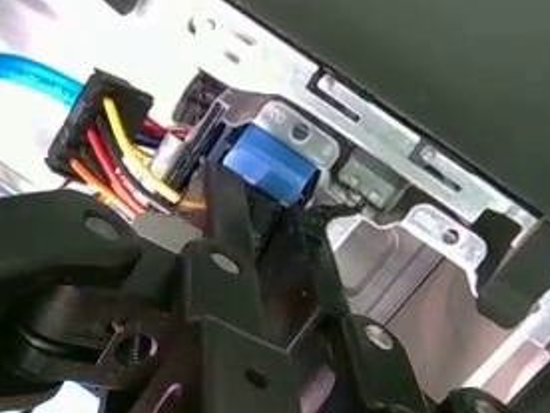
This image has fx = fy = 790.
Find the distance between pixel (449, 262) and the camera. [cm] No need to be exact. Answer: 30
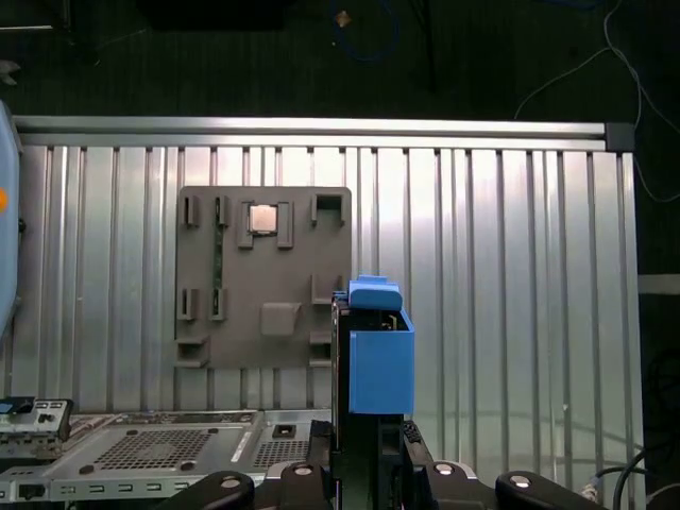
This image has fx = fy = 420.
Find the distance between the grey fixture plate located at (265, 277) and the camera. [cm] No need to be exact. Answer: 50
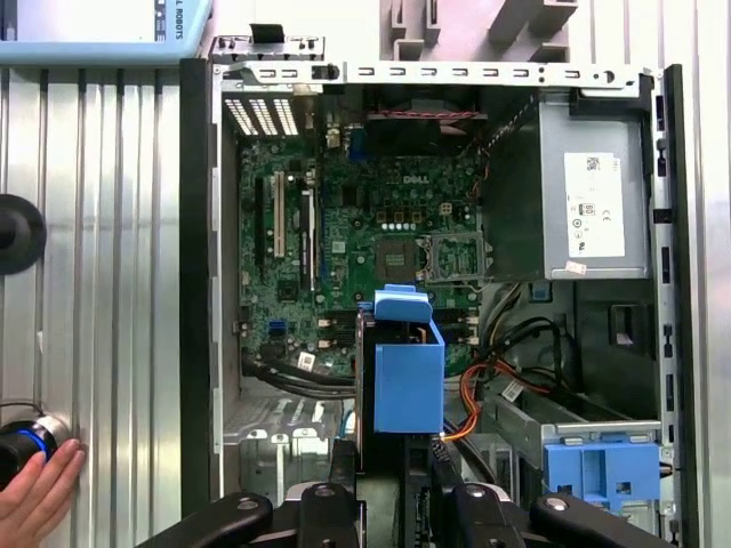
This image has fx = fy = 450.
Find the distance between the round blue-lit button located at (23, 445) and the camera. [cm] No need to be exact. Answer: 42
